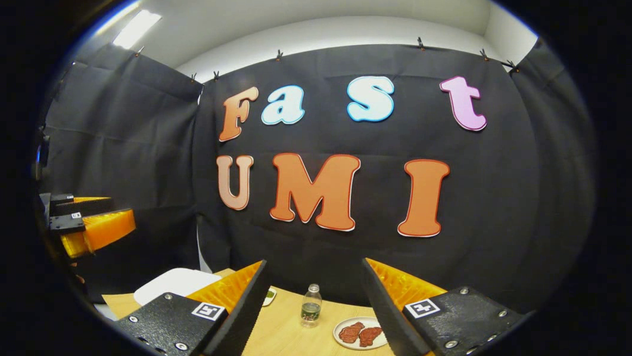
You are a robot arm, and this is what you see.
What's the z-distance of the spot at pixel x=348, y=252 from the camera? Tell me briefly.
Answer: Maybe 63.6 cm.
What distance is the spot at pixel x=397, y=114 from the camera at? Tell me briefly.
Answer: 61.3 cm or so.
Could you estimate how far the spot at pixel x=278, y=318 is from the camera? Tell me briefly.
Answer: Estimated at 48.6 cm.
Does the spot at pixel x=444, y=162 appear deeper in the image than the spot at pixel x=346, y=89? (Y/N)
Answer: N.
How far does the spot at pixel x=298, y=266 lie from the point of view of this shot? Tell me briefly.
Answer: Close to 70.9 cm.
